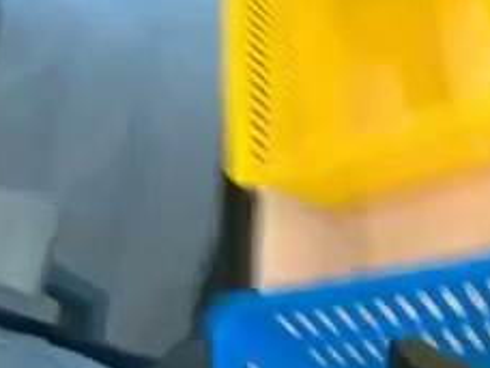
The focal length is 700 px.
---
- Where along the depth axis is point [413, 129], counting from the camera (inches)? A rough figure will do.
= 9
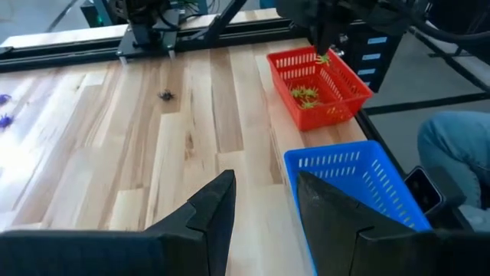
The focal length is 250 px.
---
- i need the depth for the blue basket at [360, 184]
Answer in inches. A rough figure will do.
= 12
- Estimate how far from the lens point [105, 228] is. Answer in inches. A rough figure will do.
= 12
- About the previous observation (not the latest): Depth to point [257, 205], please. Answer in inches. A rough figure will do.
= 13
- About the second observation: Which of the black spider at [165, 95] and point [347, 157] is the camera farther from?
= black spider at [165, 95]
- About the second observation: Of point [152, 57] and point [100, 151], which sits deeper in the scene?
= point [152, 57]
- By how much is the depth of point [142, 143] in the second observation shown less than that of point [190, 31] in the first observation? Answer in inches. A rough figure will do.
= 55
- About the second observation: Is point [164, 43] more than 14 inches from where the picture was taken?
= Yes
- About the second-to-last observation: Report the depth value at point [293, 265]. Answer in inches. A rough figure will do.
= 12
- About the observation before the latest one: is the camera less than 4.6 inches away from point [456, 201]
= No
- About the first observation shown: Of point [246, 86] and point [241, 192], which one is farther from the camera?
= point [241, 192]
